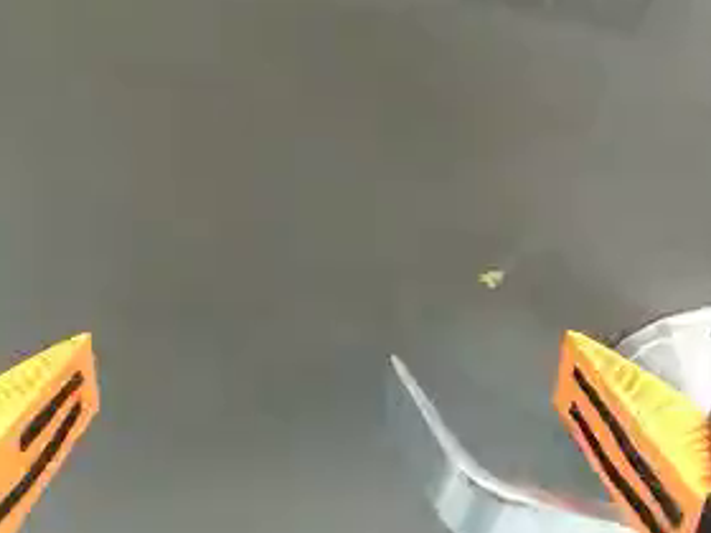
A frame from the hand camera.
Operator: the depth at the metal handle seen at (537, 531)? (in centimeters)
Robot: 17.6 centimeters
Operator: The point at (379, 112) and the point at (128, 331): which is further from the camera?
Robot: the point at (128, 331)
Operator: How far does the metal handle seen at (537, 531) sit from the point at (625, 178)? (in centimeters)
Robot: 10.7 centimeters
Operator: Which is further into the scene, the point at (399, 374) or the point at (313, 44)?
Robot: the point at (399, 374)
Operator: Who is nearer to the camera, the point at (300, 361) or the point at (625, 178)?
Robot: the point at (625, 178)
